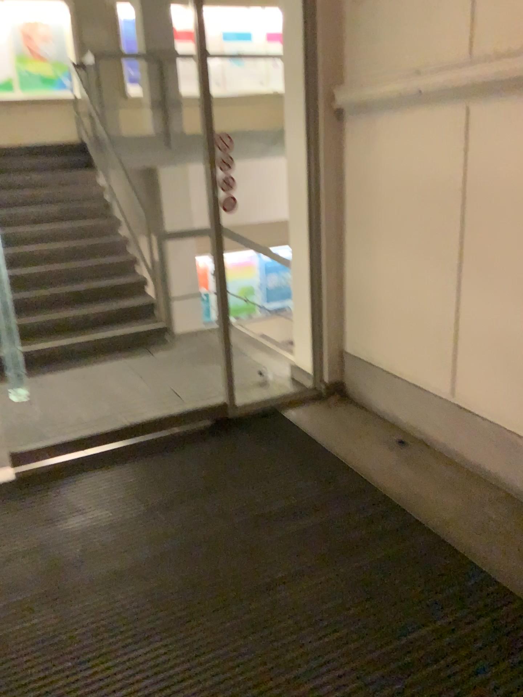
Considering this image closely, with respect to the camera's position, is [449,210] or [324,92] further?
[324,92]

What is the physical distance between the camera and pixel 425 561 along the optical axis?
2.25m

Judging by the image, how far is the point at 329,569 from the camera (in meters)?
2.24

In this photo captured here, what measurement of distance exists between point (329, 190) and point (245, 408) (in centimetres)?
144

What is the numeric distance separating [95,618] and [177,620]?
301 millimetres

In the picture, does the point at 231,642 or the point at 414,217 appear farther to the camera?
the point at 414,217

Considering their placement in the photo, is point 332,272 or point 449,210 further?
point 332,272

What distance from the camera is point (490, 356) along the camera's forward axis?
2.61m

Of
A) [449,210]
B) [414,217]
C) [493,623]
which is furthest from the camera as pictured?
[414,217]

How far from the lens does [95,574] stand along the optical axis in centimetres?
231

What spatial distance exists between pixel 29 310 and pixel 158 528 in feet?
9.84

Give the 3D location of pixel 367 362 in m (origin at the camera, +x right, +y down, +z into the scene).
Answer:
(0.65, 0.13, 3.53)

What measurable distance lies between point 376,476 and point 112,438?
1.58m

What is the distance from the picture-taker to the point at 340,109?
327cm

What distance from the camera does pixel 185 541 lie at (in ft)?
8.08

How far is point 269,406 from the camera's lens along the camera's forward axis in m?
3.74

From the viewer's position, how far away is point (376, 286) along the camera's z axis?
10.8 ft

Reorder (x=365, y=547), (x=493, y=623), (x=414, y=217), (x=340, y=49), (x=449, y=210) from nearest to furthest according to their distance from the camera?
(x=493, y=623) → (x=365, y=547) → (x=449, y=210) → (x=414, y=217) → (x=340, y=49)

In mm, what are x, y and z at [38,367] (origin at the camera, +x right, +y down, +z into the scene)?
(-1784, 215, 4648)

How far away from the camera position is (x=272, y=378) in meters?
4.10

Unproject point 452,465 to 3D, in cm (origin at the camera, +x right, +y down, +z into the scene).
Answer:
(97, 63, 292)

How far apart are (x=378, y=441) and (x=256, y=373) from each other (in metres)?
1.24

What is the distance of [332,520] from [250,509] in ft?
1.25
